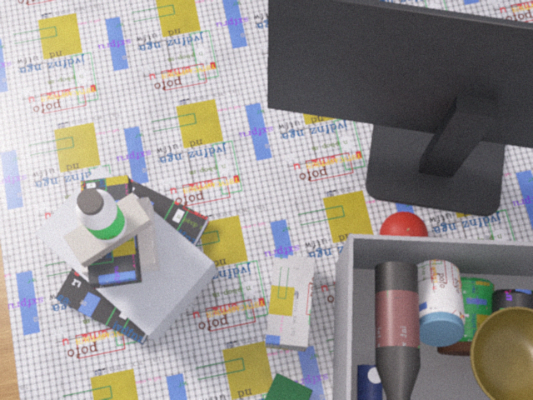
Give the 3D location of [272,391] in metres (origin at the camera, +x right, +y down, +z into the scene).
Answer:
(0.009, 0.287, 1.216)

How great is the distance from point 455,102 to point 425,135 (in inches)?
10.33

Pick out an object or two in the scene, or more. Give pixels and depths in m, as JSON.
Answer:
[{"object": "box", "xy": [290, 302], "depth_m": 1.195}]

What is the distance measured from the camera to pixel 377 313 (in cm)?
109.9

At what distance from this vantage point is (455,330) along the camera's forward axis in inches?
43.54

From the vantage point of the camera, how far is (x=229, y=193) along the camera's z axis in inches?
52.13

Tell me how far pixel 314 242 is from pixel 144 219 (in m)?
0.337

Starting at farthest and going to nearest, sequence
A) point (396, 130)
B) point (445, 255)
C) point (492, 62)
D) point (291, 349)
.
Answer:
point (396, 130) → point (291, 349) → point (445, 255) → point (492, 62)

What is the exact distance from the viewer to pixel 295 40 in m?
1.000

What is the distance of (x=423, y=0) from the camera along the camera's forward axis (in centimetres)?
141.8

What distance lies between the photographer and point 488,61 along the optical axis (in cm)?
97.0

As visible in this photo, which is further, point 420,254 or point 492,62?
point 420,254

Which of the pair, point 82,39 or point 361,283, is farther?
point 82,39

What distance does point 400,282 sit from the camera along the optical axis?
109.5cm

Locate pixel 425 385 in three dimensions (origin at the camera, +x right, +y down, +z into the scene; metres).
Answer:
(0.243, 0.284, 1.241)

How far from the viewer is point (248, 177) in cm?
133.2

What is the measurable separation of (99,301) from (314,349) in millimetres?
340

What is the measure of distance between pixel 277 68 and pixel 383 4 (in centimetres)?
23.1
